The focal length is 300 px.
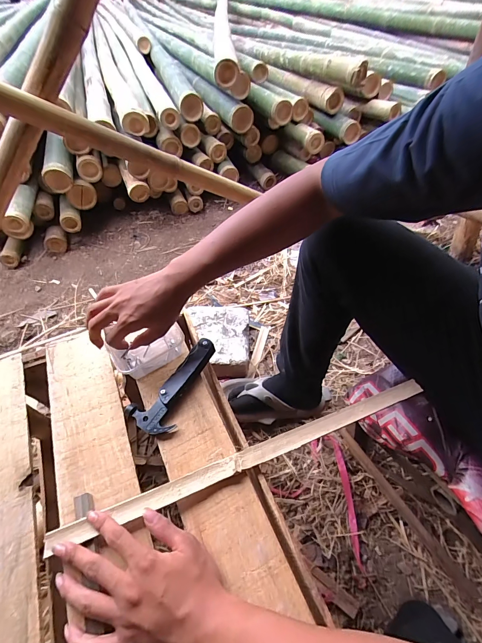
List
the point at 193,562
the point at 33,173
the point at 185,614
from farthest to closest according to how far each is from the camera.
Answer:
the point at 33,173, the point at 193,562, the point at 185,614

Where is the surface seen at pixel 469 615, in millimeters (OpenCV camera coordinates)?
(396, 508, 525)

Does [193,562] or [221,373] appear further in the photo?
[221,373]

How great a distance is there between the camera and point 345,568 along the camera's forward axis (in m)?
0.57

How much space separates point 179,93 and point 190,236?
1.794ft

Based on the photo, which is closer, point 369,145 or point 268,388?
point 369,145

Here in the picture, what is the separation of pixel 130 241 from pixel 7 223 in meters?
0.41

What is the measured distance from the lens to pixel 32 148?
1.04 m

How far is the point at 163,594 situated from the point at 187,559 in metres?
0.03

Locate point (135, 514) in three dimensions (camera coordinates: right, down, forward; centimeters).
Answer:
(-12.0, 21.9, 34.4)

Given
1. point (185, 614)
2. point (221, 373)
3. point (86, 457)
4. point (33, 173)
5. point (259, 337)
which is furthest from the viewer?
point (33, 173)

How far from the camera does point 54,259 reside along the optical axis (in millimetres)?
1218

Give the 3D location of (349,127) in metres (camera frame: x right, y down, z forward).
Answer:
(0.487, -0.873, 1.361)

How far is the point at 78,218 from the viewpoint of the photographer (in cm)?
115.5

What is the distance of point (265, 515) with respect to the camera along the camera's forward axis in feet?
1.16

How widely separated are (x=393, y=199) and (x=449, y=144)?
0.08 m

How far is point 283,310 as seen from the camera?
100.8 cm

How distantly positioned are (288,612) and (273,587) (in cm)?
2.3

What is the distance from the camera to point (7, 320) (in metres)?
0.99

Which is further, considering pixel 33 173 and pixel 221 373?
pixel 33 173

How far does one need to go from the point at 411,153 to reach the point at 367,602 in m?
0.72

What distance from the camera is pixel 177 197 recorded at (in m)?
1.32

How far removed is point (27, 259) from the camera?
3.903ft
